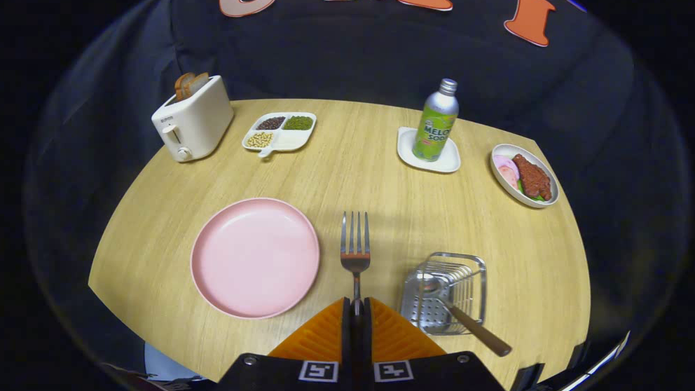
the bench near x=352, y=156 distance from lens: 45 centimetres.
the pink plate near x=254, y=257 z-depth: 30 centimetres.
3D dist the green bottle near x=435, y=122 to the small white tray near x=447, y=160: 12 centimetres.
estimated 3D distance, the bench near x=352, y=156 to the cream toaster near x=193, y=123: 34 centimetres.
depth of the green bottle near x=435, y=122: 35 centimetres.
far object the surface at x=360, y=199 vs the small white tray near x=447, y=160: The small white tray near x=447, y=160.
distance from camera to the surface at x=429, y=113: 35 centimetres.
